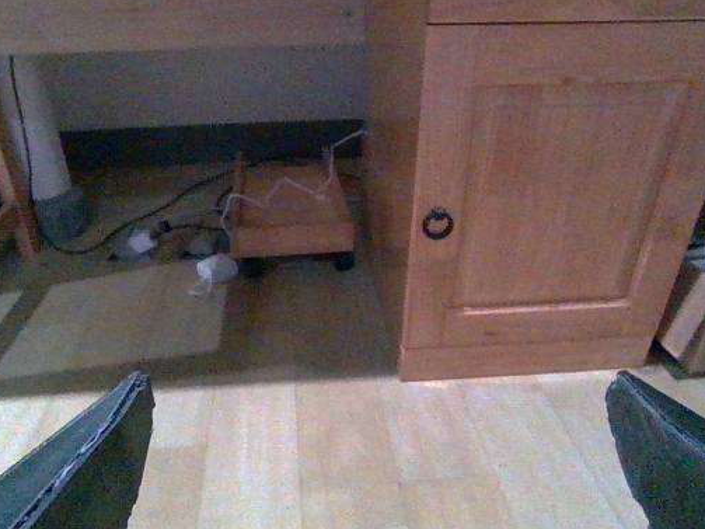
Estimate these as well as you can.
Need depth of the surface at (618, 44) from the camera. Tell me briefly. The camera is 26.3 inches from the surface at (618, 44).
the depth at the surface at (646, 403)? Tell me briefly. I'd say 3.6 inches.
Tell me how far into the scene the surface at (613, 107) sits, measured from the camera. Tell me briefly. Somewhere near 27.9 inches.
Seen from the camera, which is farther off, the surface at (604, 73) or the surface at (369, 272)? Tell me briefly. The surface at (369, 272) sits farther back.
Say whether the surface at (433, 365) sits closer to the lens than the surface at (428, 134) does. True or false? False
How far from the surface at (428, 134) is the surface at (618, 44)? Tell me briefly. I get 9.6 inches.
